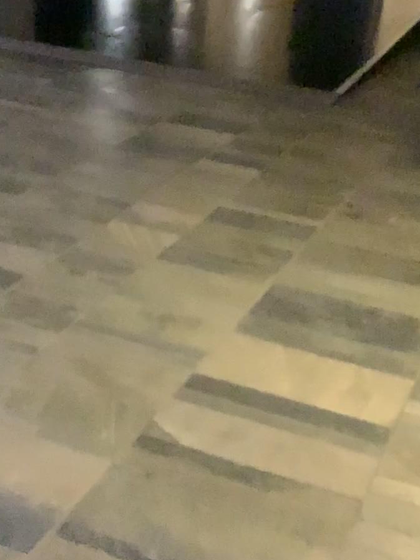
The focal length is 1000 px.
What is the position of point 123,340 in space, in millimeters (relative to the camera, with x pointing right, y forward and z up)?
(-269, 3111, -189)

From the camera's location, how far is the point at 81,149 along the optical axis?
486 cm

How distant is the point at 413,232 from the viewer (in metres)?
4.20

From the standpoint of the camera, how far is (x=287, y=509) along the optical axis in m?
2.41

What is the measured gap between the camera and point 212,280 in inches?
142

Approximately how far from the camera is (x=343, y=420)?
9.21 ft

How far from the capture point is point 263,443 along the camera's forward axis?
8.74 feet

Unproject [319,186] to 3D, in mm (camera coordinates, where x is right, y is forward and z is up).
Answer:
(505, 4635, 430)

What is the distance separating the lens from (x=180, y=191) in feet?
14.5

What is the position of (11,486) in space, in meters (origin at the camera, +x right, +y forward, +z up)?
(-0.47, 2.38, -0.49)

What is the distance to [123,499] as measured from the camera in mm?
2381

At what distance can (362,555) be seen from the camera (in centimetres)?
228
